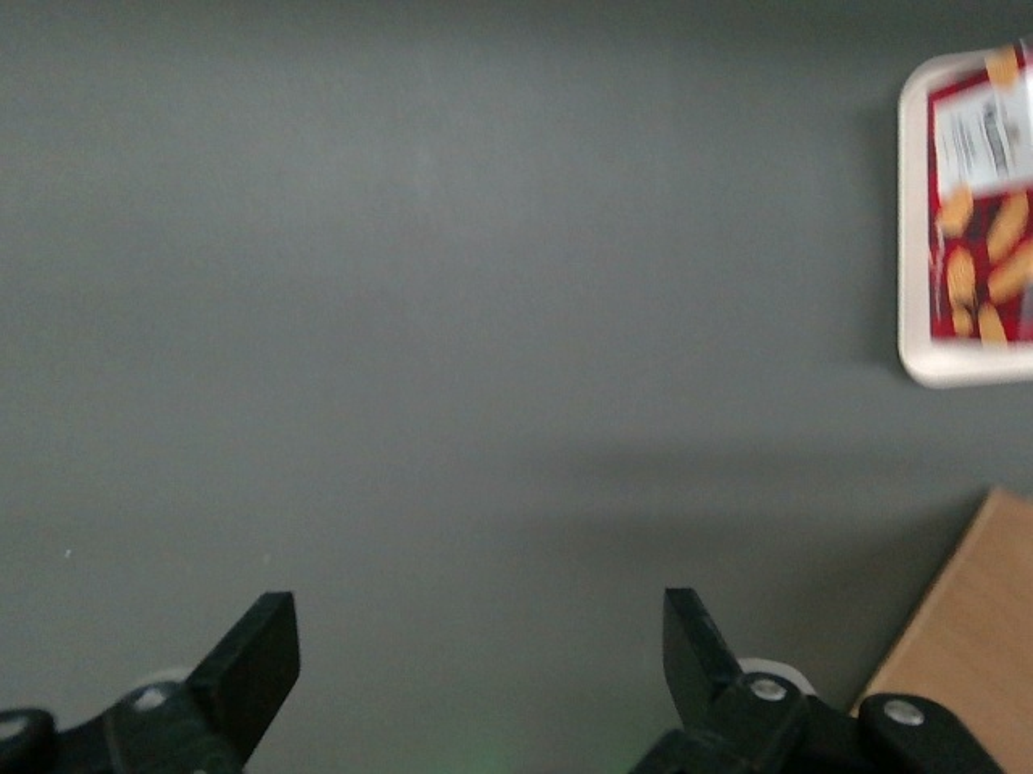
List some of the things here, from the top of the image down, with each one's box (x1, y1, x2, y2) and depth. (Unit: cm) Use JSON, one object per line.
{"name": "red almond packet", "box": [928, 42, 1033, 345], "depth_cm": 51.1}
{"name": "white tray", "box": [899, 52, 1033, 387], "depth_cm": 55.5}
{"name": "brown wooden box", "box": [864, 490, 1033, 774], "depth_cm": 51.9}

